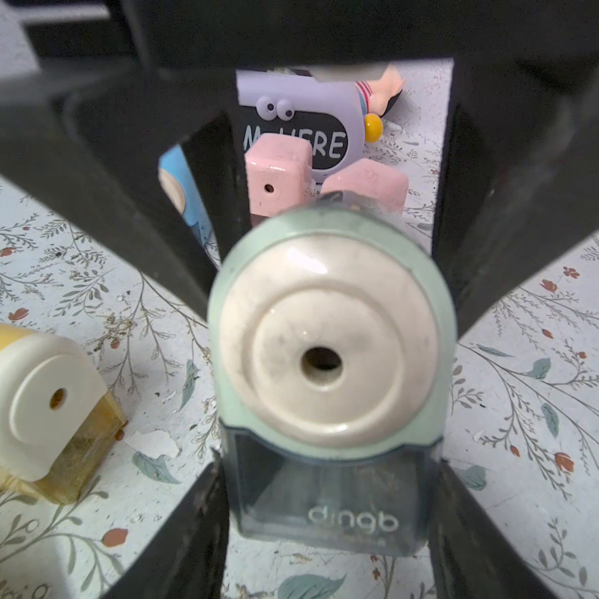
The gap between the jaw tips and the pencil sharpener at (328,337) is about 0.053 meters.
